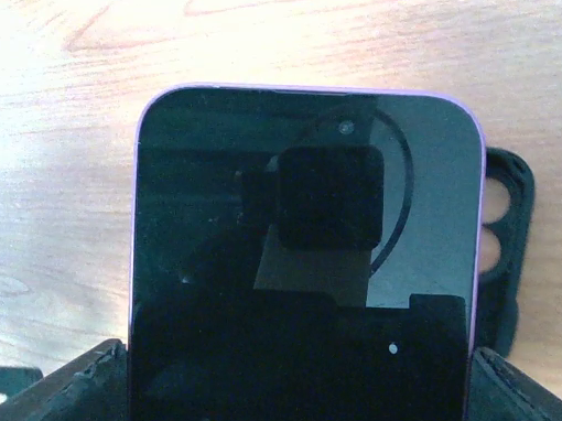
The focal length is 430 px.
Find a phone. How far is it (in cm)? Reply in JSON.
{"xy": [307, 217], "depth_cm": 8.7}
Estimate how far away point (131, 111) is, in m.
0.249
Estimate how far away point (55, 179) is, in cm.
27.2
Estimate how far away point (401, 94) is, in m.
0.087
